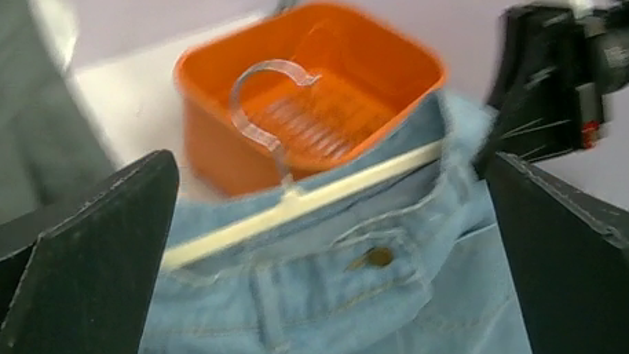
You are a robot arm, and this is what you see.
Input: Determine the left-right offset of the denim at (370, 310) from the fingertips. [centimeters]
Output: right by 2
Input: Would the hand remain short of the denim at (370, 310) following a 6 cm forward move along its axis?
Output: no
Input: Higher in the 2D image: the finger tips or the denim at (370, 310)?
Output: the finger tips
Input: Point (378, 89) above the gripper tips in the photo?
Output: yes
